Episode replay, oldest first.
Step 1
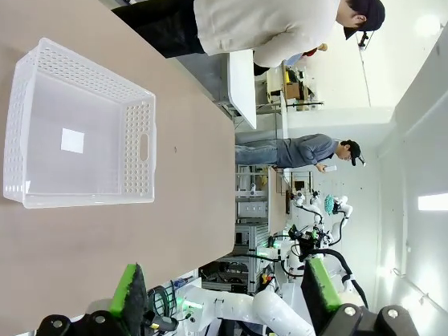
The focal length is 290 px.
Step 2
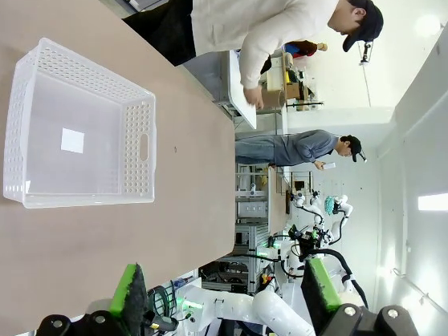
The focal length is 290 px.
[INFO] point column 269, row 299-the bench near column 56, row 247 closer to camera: The bench near column 56, row 247.
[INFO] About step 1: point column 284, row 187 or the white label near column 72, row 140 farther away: Point column 284, row 187.
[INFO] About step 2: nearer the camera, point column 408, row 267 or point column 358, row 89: Point column 408, row 267.
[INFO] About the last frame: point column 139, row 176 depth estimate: 0.54 m.
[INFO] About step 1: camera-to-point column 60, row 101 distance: 0.41 m.
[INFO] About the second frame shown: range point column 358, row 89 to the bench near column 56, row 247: 4.50 m.
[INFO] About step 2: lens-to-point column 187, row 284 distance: 1.12 m.
